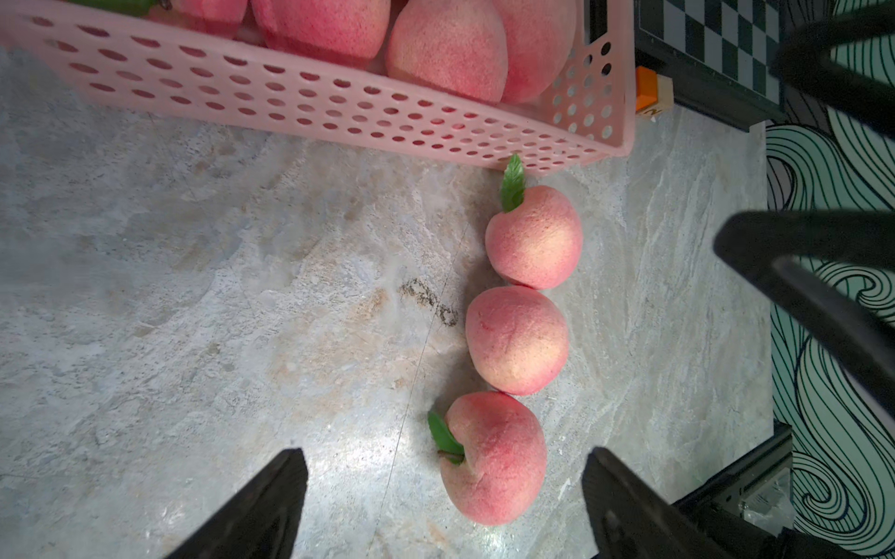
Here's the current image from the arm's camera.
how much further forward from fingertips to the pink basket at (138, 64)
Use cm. 9 cm
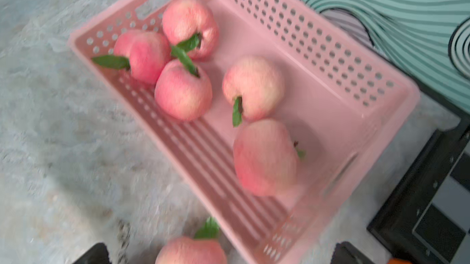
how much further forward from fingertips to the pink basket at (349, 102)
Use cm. 25 cm
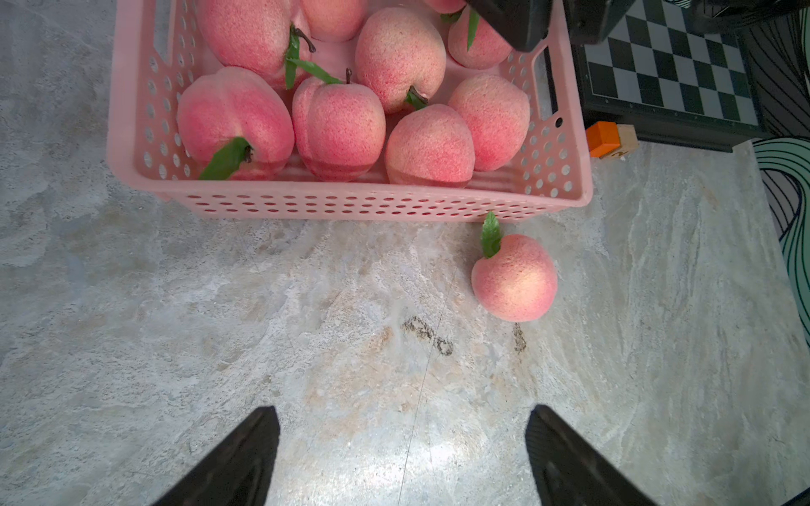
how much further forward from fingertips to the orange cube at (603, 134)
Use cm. 30 cm
